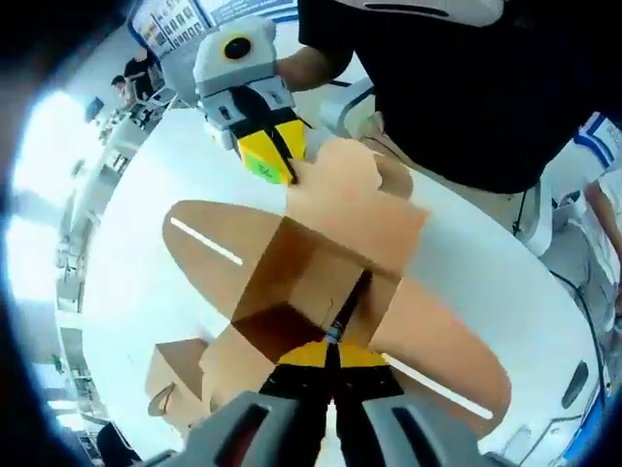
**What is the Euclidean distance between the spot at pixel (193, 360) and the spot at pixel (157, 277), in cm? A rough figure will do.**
18 cm

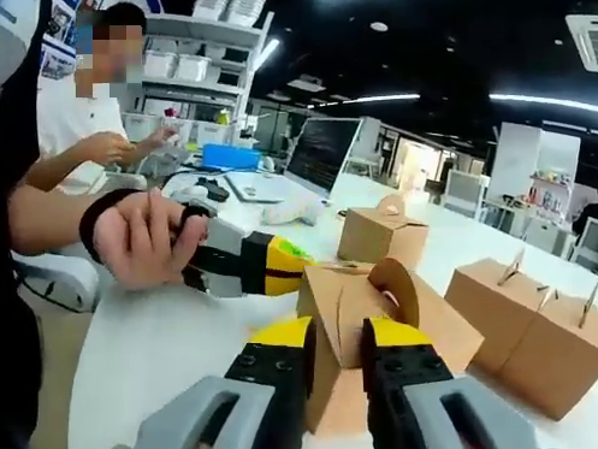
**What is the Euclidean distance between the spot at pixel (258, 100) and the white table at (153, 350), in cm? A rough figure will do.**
607 cm

